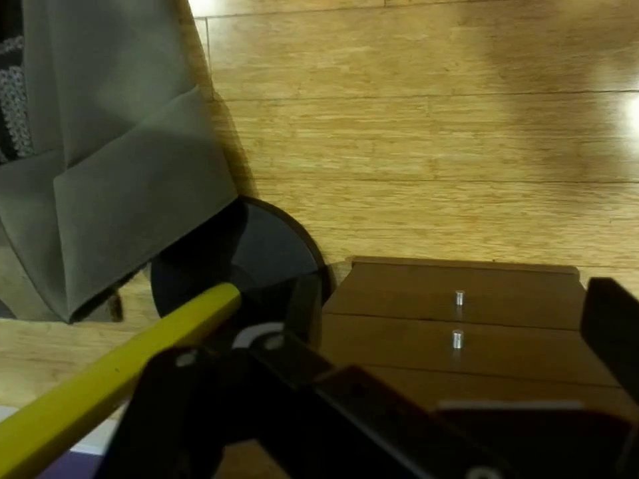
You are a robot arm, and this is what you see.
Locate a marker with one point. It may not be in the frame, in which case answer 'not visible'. not visible
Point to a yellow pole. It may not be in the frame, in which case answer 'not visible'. (108, 372)
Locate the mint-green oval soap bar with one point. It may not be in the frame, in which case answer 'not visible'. not visible
